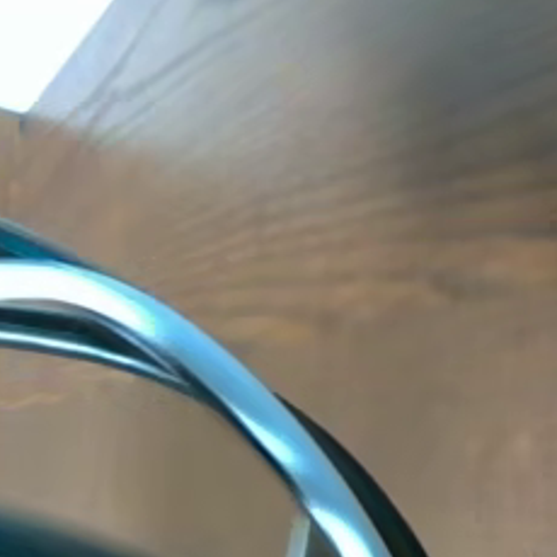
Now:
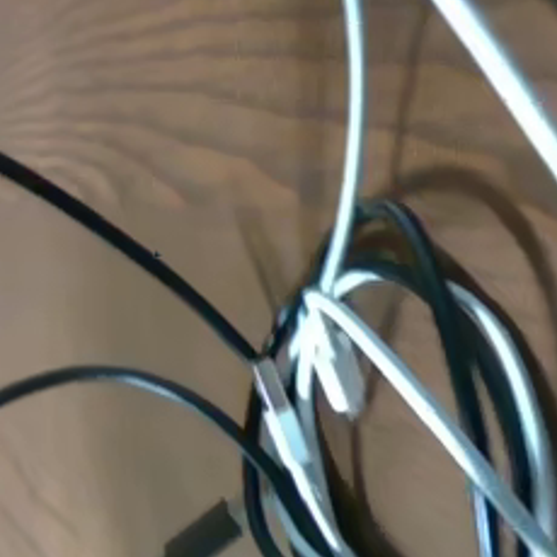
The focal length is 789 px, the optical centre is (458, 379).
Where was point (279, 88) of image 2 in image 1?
[307, 269]
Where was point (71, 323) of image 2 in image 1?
[117, 474]
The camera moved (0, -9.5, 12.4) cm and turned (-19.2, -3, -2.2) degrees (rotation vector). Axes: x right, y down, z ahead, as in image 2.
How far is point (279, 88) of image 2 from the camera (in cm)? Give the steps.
In image 1: (307, 269)
Lens distortion: small
Corrected for the turn = (307, 269) rotated by (19.2, 3, 2.2) degrees = (345, -29)
Shift in y = -29 - 88 = -117 px
Pixels from centre = -29 - 379 = -408 px
Depth = (focal length * move down - pixels from centre * move ahead) / shift = (789 * (-9.5) - (-408) * 12.4) / (-117) = (-7495.5 - (-5059.2)) / (-117) = -2436.3 / (-117) = 20.8 cm
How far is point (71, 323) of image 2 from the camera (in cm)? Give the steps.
In image 1: (117, 474)
Lens distortion: small
Corrected for the turn = (117, 474) rotated by (19.2, 3, 2.2) degrees = (161, 195)
Shift in y = 195 - 323 = -128 px
Pixels from centre = 195 - 379 = -184 px
Depth = (focal length * move down - pixels from centre * move ahead) / shift = (789 * (-9.5) - (-184) * 12.4) / (-128) = (-7495.5 - (-2281.6)) / (-128) = -5213.9 / (-128) = 40.7 cm
